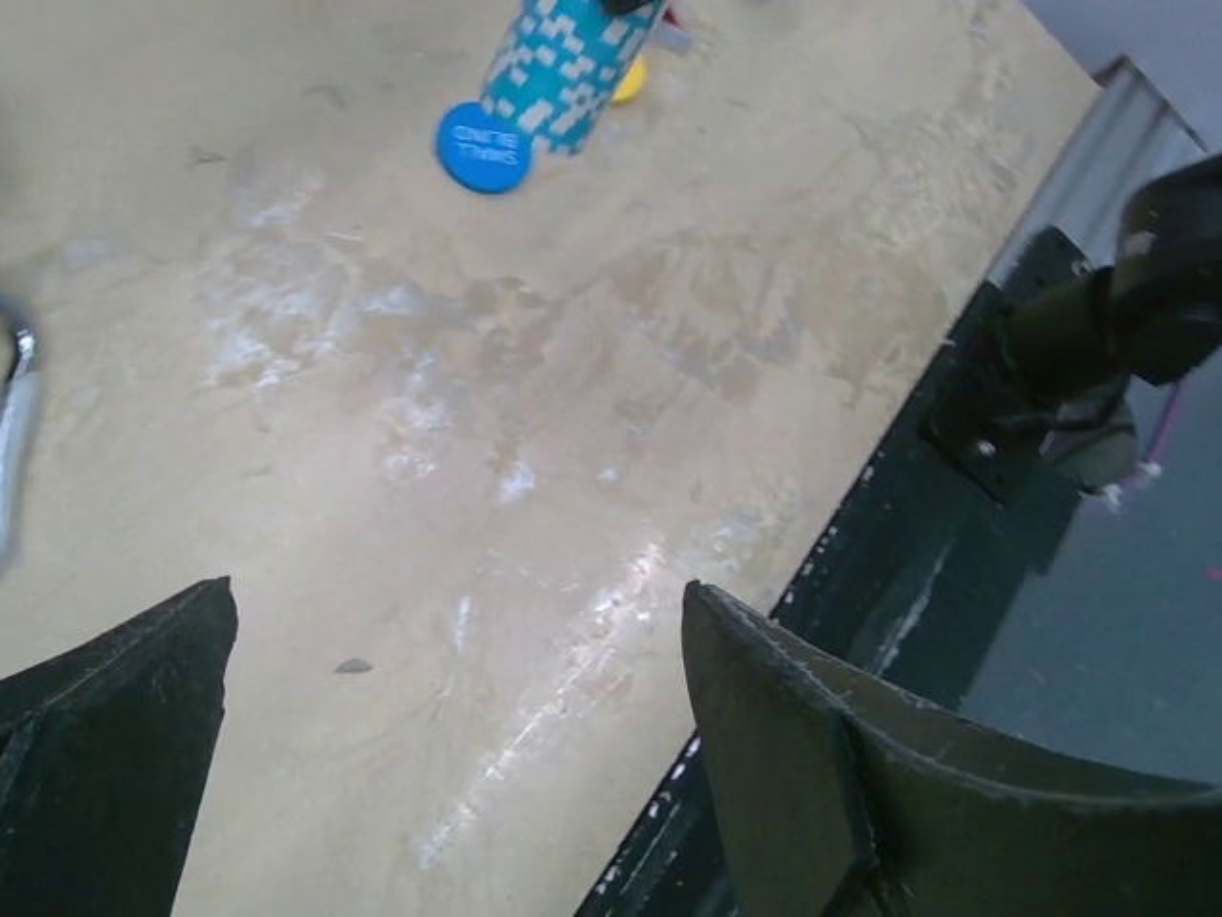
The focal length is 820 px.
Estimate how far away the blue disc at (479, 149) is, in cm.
40.2
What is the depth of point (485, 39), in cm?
43.6
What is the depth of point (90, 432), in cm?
32.9
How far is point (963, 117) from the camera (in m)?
0.55
